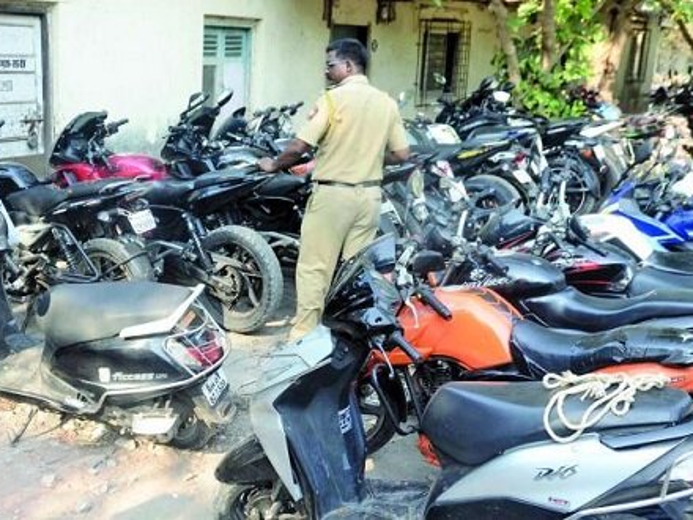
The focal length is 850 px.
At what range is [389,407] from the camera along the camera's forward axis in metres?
3.48

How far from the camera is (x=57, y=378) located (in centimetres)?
381

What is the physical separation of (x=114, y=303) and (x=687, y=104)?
12353 millimetres

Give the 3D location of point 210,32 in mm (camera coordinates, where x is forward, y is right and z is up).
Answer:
(9318, -1508, 2517)

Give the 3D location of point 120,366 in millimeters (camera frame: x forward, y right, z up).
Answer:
(3636, -979, -460)

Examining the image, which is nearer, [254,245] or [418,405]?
[418,405]

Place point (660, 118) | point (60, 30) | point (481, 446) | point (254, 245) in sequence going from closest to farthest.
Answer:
1. point (481, 446)
2. point (254, 245)
3. point (60, 30)
4. point (660, 118)

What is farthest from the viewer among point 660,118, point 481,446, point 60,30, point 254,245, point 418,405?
point 660,118

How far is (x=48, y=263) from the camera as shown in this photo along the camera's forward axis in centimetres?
503

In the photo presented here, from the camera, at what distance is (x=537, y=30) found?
12.1 metres

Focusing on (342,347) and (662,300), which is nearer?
(342,347)

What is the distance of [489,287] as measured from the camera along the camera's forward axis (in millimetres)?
3828

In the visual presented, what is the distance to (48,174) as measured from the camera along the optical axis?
7540mm

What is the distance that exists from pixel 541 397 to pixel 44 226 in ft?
11.3

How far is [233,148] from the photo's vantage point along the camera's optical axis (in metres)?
7.04

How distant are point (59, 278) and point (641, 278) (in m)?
3.19

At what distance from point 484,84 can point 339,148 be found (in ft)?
18.9

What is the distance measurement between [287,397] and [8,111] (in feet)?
17.9

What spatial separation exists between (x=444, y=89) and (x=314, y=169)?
31.1ft

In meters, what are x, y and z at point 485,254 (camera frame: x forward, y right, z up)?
(3.84, 0.63, 0.02)

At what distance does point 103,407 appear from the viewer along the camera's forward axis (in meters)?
3.69

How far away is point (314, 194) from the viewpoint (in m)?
4.97

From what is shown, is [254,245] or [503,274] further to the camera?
[254,245]
